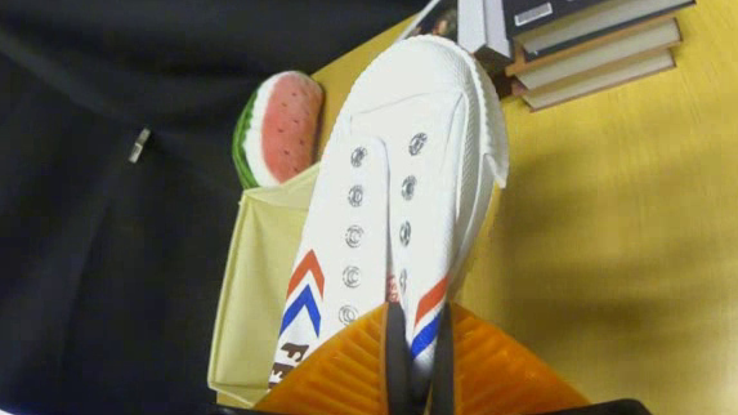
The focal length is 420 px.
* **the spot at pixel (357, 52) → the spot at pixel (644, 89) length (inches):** 24.3
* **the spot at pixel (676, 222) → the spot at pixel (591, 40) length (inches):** 7.7
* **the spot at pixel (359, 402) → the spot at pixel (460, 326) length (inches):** 1.8
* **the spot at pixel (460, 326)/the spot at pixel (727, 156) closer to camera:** spot at pixel (460, 326)
